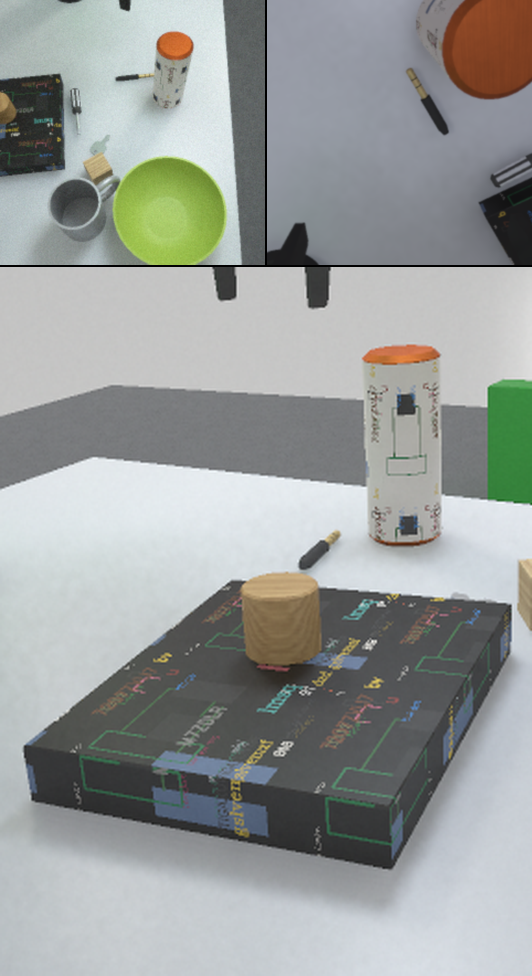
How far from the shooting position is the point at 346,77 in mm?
294

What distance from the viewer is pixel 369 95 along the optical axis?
30.2cm

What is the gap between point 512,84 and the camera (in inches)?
6.51

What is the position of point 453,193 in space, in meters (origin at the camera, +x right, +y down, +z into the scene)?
(0.058, 0.066, 0.349)

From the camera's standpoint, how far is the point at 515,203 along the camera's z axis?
0.33m

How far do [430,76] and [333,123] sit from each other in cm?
10.0

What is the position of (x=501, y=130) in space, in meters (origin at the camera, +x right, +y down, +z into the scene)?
(0.099, -0.001, 0.323)

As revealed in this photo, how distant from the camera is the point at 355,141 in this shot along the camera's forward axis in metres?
0.32

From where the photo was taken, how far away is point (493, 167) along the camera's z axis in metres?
0.34

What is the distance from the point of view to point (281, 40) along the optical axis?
0.914 feet

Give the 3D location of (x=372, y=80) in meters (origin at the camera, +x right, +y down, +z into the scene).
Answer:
(-0.025, -0.046, 0.297)

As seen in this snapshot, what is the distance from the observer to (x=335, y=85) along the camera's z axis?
0.30 meters

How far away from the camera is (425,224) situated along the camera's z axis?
364 mm
